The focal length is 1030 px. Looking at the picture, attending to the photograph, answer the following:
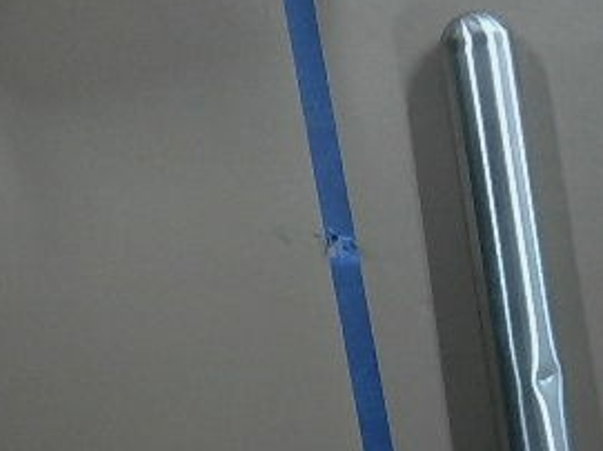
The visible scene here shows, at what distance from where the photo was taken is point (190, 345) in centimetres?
35.0

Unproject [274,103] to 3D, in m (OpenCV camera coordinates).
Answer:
(-0.009, -0.041, 0.343)

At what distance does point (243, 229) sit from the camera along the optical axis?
347mm

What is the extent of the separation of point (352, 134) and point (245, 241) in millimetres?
50

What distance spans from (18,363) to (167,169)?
81mm

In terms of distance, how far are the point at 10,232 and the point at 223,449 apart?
101mm

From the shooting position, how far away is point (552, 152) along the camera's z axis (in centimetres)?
34.4

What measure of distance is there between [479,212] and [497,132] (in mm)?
27

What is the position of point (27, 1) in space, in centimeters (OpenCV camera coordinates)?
(-9.0, -7.4, 34.0)

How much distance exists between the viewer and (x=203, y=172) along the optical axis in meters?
0.345

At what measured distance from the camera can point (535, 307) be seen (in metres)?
0.334

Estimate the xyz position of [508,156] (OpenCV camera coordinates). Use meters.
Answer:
(0.067, -0.022, 0.332)

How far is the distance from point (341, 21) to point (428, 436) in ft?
0.468

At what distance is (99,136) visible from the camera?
344mm

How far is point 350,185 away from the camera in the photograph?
1.133 feet

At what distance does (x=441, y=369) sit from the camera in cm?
35.1

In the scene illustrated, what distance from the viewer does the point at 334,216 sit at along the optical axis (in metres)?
0.346

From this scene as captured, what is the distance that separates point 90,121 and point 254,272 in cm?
7.4
